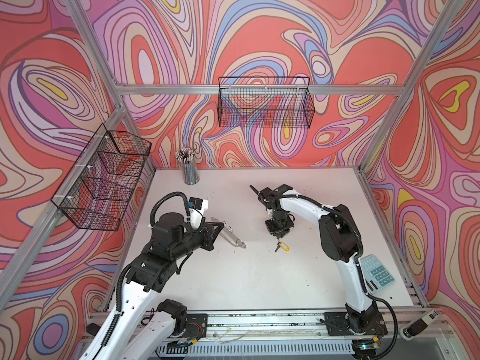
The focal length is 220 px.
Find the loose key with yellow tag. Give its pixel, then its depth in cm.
(281, 245), 94.5 cm
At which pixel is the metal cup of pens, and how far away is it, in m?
(185, 157), 1.040 m
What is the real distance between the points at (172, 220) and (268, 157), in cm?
82.1
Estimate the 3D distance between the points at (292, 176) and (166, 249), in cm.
87.9
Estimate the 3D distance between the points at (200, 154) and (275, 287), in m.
0.771
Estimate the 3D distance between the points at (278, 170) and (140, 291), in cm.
98.1
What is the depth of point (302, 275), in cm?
86.7
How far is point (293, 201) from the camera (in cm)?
68.4
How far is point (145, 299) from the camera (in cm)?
44.8
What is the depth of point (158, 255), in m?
0.526
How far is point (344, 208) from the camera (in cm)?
59.8
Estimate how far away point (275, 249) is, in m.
0.933
